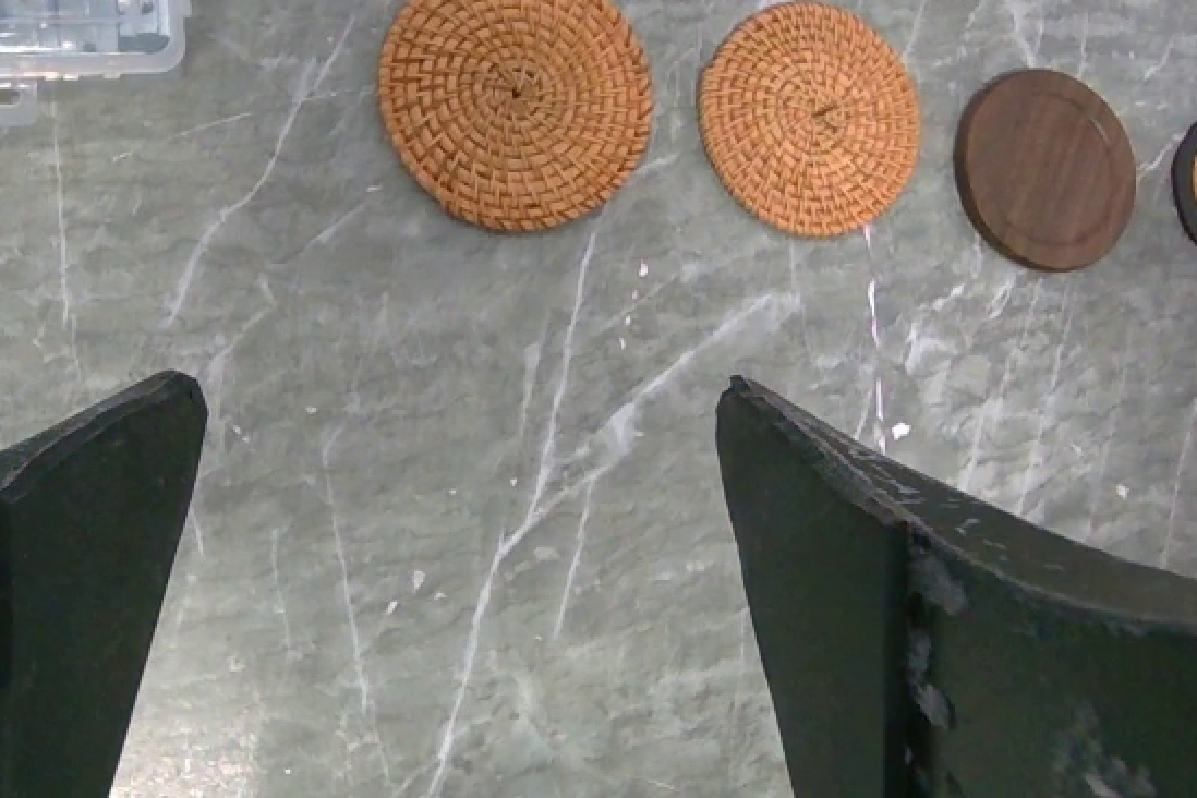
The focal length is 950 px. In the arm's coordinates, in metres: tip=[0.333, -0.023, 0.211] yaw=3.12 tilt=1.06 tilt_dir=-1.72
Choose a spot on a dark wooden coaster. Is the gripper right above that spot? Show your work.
Dark wooden coaster: at (1043, 144)
Where the gripper would land: (355, 415)
Error right in the picture ≈ 0.293 m
Error up in the picture ≈ 0.120 m
Picture right, in the arm's axes = (cos(yaw), sin(yaw)) = (cos(3.12), sin(3.12)) = (-1.000, 0.022)
Picture up, in the arm's axes = (-sin(yaw), cos(yaw)) = (-0.022, -1.000)
Move = error right × picture right + error up × picture up = 0.293 × (-1.000, 0.022) + 0.120 × (-0.022, -1.000) = (-0.296, -0.114) m
Goal = tip + move = (0.333, -0.023) + (-0.296, -0.114) = (0.037, -0.137) m
Distance to move = √((-0.296)² + (-0.114)²) = 0.317 m
Lined up (within 0.02 m)? 0.317 ≥ 0.02, so no
